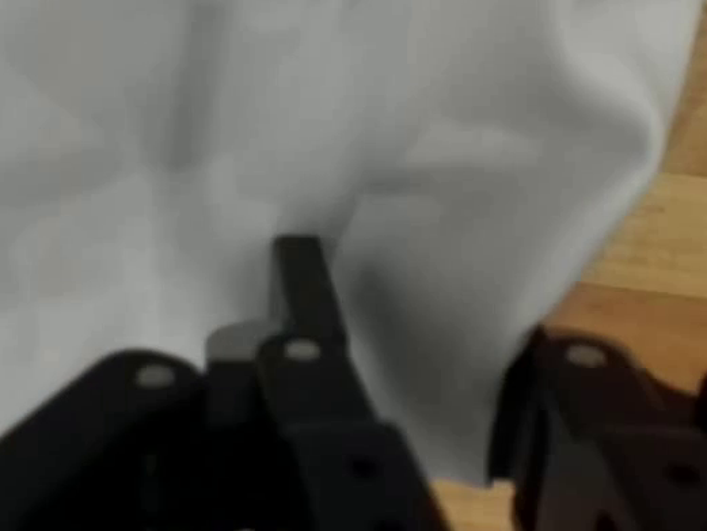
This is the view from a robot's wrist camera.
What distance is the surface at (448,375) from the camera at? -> approximately 15.2 centimeters
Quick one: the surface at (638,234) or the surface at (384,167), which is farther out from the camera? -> the surface at (638,234)
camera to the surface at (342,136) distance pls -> approximately 15.2 centimeters
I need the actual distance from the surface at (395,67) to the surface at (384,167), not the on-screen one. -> approximately 1.6 centimeters
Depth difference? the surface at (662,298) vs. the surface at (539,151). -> approximately 5.7 centimeters
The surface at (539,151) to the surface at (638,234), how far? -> approximately 5.4 centimeters
